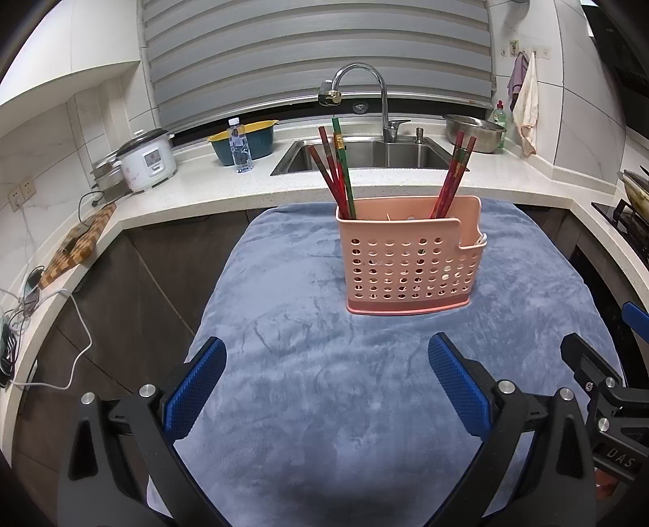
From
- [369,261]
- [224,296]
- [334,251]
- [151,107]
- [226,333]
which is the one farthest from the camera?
[151,107]

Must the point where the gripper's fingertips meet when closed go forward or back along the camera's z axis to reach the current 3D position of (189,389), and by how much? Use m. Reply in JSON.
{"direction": "back", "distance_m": 0.061}

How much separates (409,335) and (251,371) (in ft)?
0.679

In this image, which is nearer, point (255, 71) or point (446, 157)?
point (446, 157)

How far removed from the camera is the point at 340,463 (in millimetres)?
191

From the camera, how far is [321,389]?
25.9cm

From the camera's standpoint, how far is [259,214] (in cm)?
61.7

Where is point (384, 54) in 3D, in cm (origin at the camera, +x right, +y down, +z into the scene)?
(25.4, -89.2, 76.1)

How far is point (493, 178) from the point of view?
0.560m

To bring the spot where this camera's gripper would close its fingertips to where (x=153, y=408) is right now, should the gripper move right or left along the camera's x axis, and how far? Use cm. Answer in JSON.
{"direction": "left", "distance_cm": 5.4}

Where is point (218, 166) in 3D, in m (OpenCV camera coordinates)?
(-0.411, -0.373, 0.846)

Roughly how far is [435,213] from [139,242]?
90.8cm

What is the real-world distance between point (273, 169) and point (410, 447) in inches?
28.99

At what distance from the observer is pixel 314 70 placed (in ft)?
2.742

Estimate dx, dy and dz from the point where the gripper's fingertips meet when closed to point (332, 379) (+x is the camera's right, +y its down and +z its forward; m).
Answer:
(0.009, 0.100, 0.138)

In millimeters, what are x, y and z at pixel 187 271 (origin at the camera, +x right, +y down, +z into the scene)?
(-487, 28, 789)

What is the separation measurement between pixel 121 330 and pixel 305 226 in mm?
736

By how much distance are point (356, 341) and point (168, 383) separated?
0.265m

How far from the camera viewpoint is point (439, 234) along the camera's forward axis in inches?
9.84

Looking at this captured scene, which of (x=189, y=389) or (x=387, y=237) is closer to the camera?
(x=189, y=389)

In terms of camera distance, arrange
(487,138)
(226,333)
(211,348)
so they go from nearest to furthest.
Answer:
(211,348) < (226,333) < (487,138)

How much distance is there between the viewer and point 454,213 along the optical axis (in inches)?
11.68

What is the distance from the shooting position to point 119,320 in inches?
24.63

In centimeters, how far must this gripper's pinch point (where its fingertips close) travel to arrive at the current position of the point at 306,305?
23.6

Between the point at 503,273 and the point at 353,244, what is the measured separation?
0.286 m

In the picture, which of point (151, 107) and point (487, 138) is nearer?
point (487, 138)

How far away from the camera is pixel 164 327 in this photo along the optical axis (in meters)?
0.877
